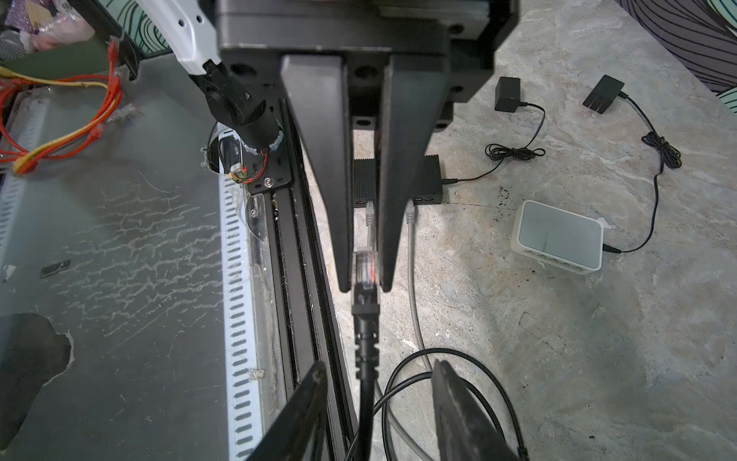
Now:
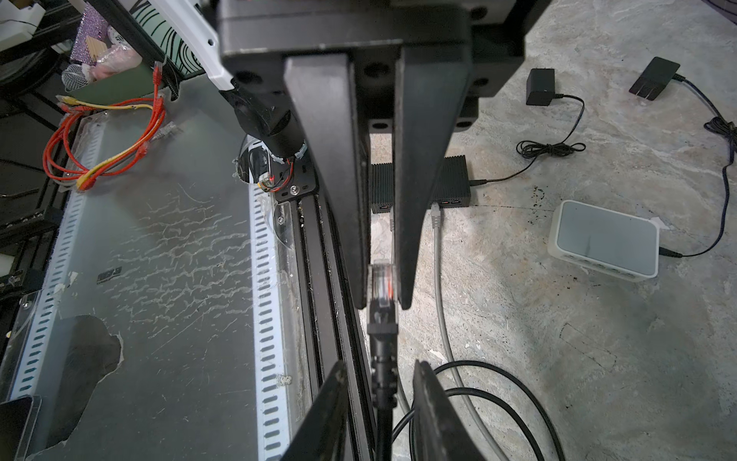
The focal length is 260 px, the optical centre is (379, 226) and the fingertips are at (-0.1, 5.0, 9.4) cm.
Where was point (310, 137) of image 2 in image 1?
[304, 131]
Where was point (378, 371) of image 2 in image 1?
[361, 347]
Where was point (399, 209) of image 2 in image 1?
[383, 200]
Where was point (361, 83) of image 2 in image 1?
[351, 83]
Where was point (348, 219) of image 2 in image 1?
[336, 208]
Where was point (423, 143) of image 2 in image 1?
[407, 141]
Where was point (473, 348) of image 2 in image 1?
[442, 337]
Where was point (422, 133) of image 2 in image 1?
[406, 133]
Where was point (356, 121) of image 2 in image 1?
[347, 118]
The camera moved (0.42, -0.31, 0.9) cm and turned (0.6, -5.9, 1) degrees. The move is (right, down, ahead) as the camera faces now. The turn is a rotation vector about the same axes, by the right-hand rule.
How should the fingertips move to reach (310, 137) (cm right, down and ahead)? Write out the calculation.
Same point in image 1: (304, 131)
Lens distortion: small
Corrected for the turn = (304, 131) rotated by (-0.6, 5.9, -1) degrees = (331, 137)
Parallax in x = 331 - 310 = 21 px
Pixels from centre = 331 - 379 = -48 px
Depth = (focal length * move right - pixels from centre * move ahead) / parallax = (260 * 0.42 - (-48) * 0.9) / 21 = (109.2 - (-43.2)) / 21 = 152.4 / 21 = 7.3 cm
Right of the camera ≈ -1.9 cm
Down from the camera ≈ -2.3 cm
From the fingertips = (right, down, depth) - fingertips = (-1.9, -2.3, 7.3) - (-0.1, 5.0, 9.4) = (-1.8, -7.3, -2.1) cm
Would the fingertips close on that exact spot? no
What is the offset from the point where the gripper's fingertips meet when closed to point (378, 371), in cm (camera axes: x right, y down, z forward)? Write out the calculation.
Same point in image 1: (361, 347)
Lens distortion: small
Corrected for the turn = (361, 347) rotated by (-0.6, 5.9, -1) degrees = (390, 350)
Parallax in y = 350 - 371 = -21 px
Pixels from centre = 350 - 226 = 124 px
Depth = (focal length * move down - pixels from centre * move ahead) / parallax = (260 * (-0.31) - 124 * 0.9) / (-21) = (-80.6 - 111.6) / (-21) = -192.2 / (-21) = 9.2 cm
Right of the camera ≈ 0.0 cm
Down from the camera ≈ 4.8 cm
From the fingertips = (right, down, depth) - fingertips = (0.0, 4.8, 9.2) - (-0.1, 5.0, 9.4) = (0.1, -0.2, -0.2) cm
Would the fingertips close on that exact spot? yes
